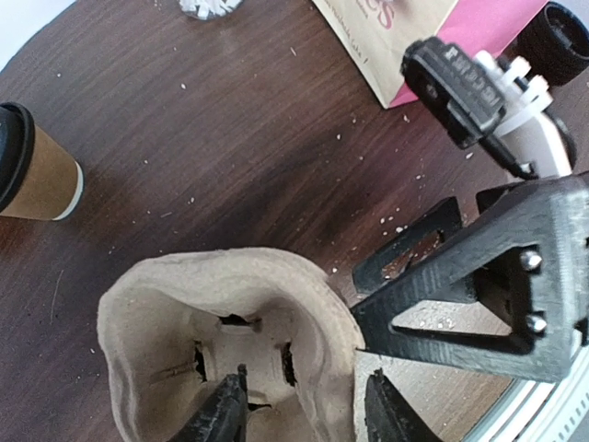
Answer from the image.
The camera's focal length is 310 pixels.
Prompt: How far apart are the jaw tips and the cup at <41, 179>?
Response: About 9.0 in.

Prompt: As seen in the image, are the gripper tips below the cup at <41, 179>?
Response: Yes.

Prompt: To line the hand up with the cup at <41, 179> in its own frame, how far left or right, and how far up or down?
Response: Left: 7.7 in; up: 1.9 in.

